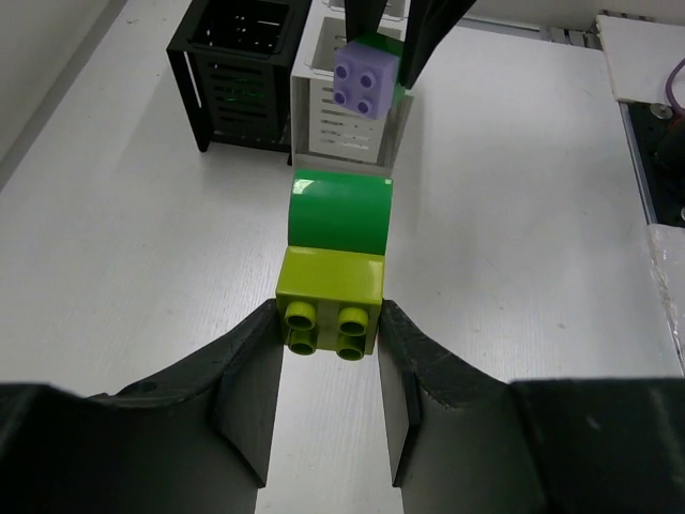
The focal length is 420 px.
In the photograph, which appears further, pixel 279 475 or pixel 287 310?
pixel 279 475

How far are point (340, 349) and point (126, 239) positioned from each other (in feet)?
1.16

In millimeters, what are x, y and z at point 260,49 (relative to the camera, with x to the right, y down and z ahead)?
(-90, -226, 442)

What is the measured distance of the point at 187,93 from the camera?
406 millimetres

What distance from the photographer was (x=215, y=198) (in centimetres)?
44.5

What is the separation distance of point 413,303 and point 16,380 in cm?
35.1

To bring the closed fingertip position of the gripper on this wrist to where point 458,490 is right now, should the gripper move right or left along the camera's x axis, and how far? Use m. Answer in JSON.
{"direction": "right", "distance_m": 0.021}

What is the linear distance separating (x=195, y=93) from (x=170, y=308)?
21.4 cm

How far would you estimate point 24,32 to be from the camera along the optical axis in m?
0.47

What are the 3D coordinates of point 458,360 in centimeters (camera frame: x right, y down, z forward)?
(2.4, 2.1, 9.0)

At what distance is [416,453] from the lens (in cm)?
6.5

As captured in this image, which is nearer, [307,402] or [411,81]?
[411,81]

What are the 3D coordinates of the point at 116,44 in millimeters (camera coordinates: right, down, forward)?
(-301, -286, 542)

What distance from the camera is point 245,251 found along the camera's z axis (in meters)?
0.42

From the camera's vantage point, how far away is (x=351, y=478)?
33.4cm

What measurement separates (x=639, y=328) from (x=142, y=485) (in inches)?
19.15

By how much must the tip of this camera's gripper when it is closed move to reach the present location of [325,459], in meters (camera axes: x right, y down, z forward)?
(-0.010, 0.144, 0.189)

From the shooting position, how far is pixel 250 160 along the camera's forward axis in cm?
47.2

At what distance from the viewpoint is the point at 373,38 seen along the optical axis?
0.24 metres

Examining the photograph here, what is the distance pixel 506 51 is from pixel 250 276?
497mm

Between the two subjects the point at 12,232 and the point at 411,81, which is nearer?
the point at 411,81

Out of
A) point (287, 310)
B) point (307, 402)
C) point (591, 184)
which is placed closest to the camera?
point (287, 310)

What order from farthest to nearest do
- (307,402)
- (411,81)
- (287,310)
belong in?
1. (307,402)
2. (411,81)
3. (287,310)

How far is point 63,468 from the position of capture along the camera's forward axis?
0.04 metres

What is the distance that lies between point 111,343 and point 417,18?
0.35 meters

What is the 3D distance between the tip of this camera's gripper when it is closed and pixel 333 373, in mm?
236

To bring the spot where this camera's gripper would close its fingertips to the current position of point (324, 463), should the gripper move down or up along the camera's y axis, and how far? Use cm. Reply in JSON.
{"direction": "down", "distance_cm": 14.6}
